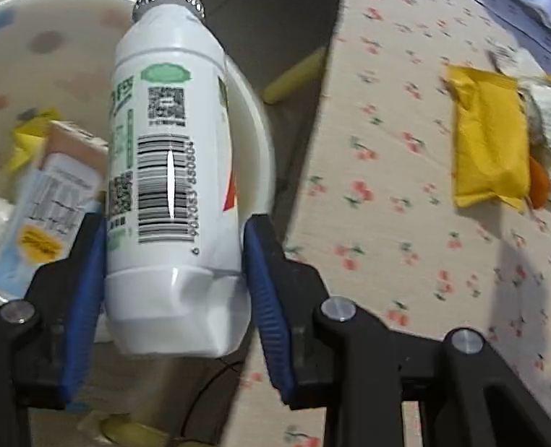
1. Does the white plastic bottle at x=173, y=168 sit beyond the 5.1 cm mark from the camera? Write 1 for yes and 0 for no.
1
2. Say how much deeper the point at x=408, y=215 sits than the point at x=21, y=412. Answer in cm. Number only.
19.5
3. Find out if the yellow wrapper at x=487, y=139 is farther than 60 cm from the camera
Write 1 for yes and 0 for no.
0
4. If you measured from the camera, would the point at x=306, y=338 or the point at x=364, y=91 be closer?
point at x=306, y=338
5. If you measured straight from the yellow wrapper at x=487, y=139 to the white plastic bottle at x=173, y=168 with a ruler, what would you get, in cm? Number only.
25.3
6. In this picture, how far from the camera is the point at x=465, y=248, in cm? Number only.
26.7
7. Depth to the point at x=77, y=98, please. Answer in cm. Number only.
28.8
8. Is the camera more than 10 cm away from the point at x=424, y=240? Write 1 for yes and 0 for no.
1
